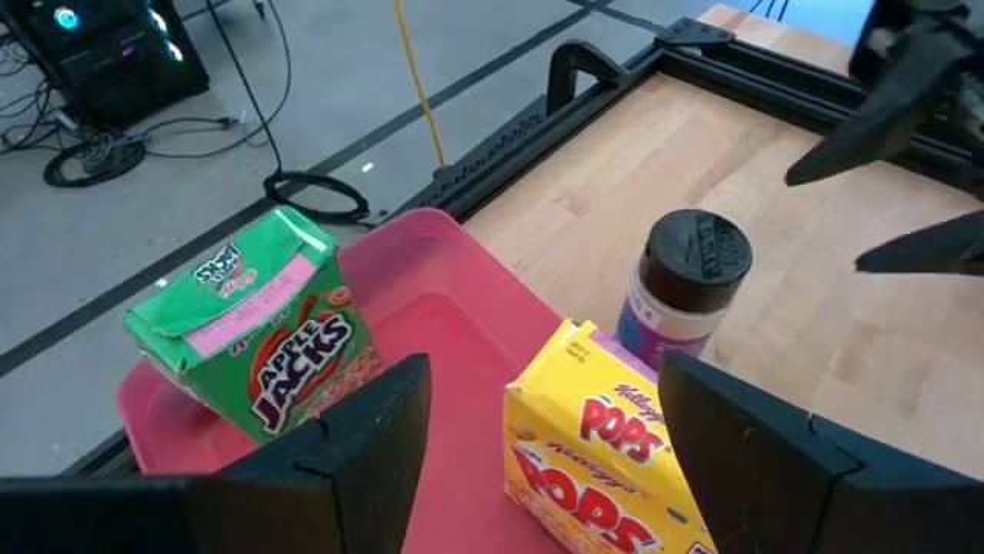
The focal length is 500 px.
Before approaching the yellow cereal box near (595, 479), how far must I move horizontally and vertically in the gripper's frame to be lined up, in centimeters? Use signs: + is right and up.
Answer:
[2.4, -6.7]
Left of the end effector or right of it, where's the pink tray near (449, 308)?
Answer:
left
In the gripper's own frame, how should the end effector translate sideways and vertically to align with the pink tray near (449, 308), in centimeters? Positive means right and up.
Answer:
[-4.1, -7.2]
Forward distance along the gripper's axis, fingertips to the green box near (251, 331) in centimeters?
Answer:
7.7
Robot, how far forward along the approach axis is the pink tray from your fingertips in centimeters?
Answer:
20.4
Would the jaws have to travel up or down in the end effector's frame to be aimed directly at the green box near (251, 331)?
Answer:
down
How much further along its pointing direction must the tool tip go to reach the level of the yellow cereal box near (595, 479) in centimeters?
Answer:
4.2
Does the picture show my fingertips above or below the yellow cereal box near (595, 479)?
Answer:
above
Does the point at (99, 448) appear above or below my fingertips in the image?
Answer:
below
